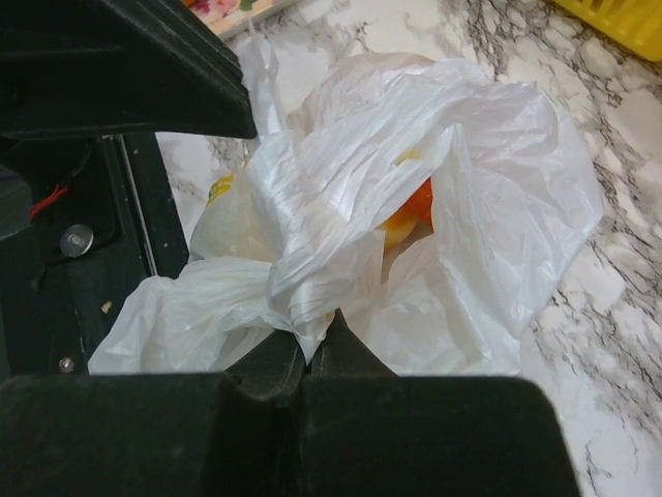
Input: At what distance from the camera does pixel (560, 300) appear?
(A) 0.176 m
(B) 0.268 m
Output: B
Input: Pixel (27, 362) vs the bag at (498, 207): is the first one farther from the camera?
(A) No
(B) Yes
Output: B
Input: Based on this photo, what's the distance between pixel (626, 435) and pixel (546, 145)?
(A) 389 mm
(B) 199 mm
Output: B
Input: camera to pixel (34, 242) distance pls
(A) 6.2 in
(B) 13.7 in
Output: B
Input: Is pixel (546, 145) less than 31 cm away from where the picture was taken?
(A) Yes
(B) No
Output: A
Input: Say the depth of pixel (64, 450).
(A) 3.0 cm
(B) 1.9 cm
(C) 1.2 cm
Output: A
